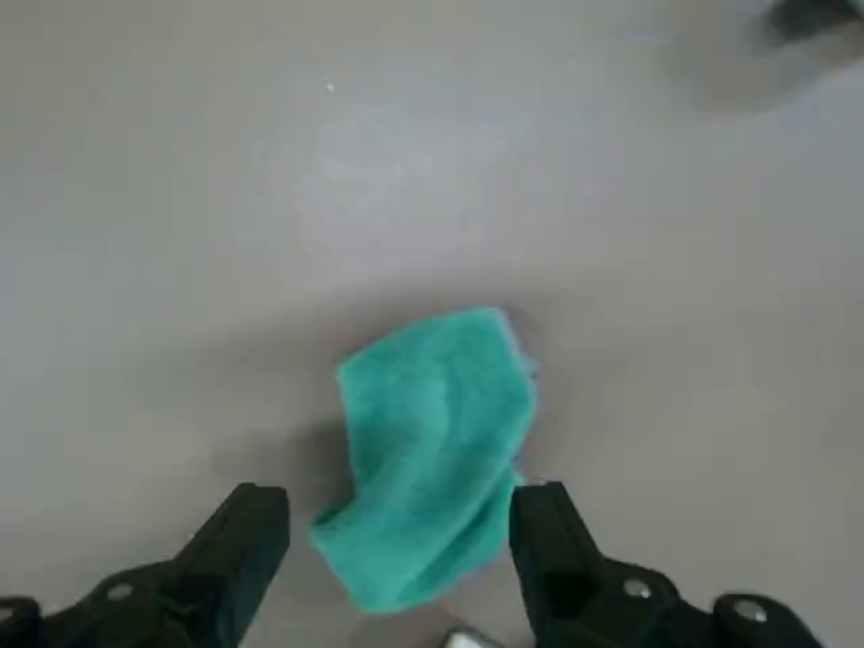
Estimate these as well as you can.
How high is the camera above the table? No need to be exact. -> 269 millimeters
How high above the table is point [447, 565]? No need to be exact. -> 30 millimeters
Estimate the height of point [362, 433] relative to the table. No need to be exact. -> 27 millimeters
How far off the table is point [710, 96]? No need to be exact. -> 0 millimeters
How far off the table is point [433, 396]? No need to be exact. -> 26 millimeters
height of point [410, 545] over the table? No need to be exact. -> 42 millimeters
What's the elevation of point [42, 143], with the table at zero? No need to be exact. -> 0 millimeters
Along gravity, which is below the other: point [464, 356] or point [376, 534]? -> point [464, 356]
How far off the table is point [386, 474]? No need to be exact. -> 40 millimeters
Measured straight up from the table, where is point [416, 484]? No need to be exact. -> 39 millimeters
